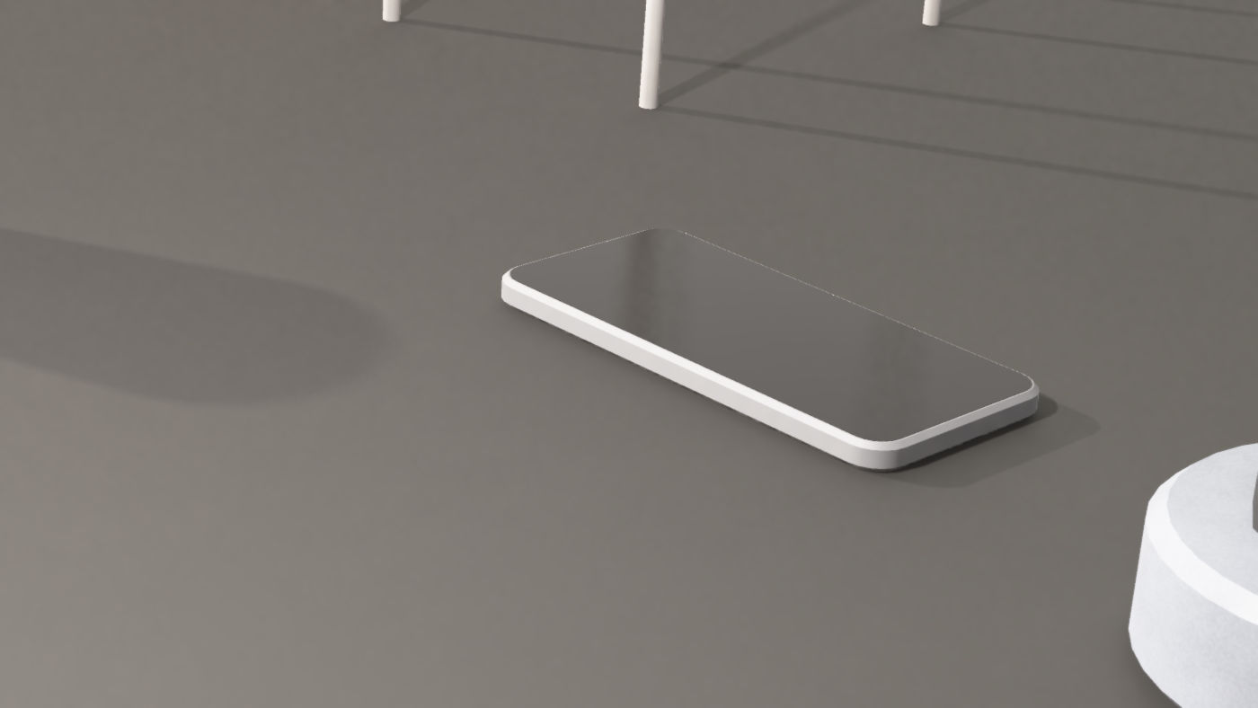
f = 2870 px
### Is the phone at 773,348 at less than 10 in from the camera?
No

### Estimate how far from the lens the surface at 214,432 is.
The range from the camera to the surface at 214,432 is 27.8 in.

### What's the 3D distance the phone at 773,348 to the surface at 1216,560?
Going straight from the phone at 773,348 to the surface at 1216,560 covers 7.3 in.

